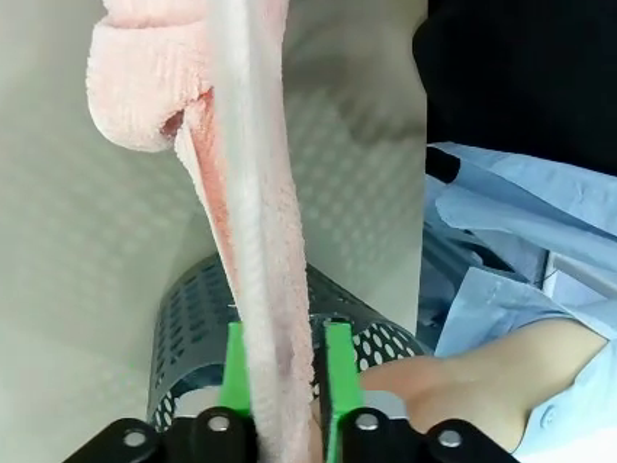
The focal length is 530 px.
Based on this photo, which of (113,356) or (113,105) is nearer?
(113,105)

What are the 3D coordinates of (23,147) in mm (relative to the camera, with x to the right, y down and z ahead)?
(-261, -76, 429)

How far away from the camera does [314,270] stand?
547mm

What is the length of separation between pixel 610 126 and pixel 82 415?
60.5 cm

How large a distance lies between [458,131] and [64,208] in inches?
15.88

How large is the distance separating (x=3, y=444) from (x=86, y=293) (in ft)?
0.781

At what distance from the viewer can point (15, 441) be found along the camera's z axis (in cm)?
52.0

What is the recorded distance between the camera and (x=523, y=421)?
0.238 m

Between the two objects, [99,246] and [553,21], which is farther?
[99,246]

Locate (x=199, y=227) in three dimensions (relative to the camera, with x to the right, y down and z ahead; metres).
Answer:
(-0.107, -0.004, 0.512)

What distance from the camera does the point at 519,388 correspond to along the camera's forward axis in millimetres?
244

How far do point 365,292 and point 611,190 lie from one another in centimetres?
30.4

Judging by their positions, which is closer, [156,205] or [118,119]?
[118,119]

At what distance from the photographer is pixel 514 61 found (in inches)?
17.26

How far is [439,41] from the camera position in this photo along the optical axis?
49.9 cm

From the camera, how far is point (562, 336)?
0.269 metres

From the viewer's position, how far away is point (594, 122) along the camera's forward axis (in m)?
0.389
